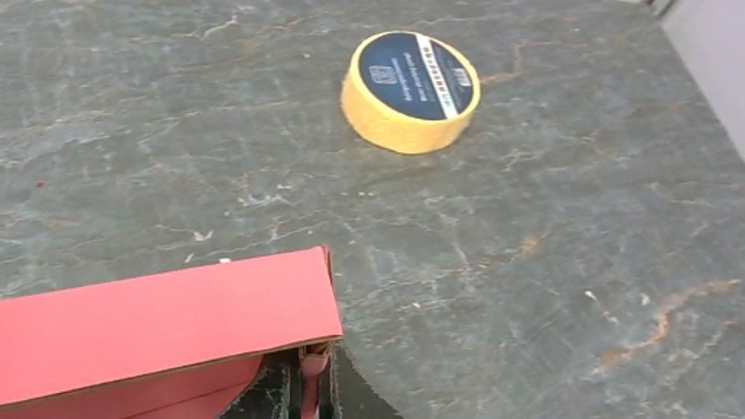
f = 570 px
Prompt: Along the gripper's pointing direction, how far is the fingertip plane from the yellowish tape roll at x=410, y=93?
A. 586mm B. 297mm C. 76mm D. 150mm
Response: B. 297mm

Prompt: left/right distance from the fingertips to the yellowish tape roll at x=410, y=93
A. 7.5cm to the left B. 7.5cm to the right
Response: B. 7.5cm to the right

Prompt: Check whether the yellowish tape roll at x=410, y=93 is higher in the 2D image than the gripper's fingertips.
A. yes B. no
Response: A. yes

